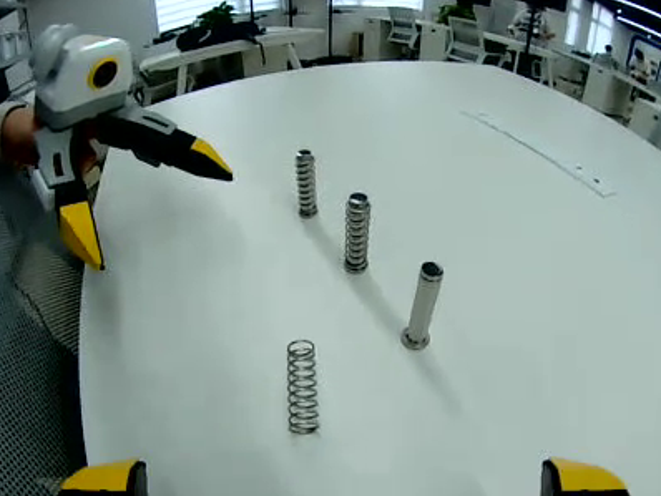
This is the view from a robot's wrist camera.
What's the depth of the spot at (533,221) in this frame?
About 0.304m from the camera.

What's the depth to the spot at (67,145)?
Close to 0.204m.

From this vantage point, how far off is the spot at (341,37)?
Close to 4.252m.

Work out how far the spot at (430,224) is from the camera's viewpoint.
About 0.298m from the camera.

The spot at (575,116) and the spot at (141,299): which one is nearer to the camera?
Looks like the spot at (141,299).

The spot at (480,106) — depth?
Looks like 0.594m.

